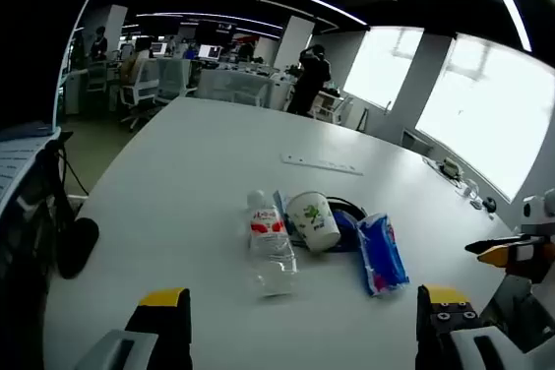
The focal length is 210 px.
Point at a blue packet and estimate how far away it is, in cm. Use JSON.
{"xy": [387, 277], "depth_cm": 30.7}
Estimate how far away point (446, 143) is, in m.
2.235
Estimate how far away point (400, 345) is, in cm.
22.6
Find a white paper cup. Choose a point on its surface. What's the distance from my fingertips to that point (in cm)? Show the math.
Where the fingertips would meet: pixel (299, 278), depth ≈ 12.4 cm
White paper cup: pixel (310, 213), depth ≈ 31.4 cm
Forward = object depth - fingertip depth = 31.4 - 12.4 = 19.0 cm
Right of the fingertips ≈ 1.2 cm
Down from the fingertips ≈ -2.8 cm
Distance = sqrt(forward^2 + right^2 + down^2) = sqrt(19.0^2 + 1.2^2 + (-2.8)^2) = 19.2 cm
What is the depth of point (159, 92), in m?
1.692
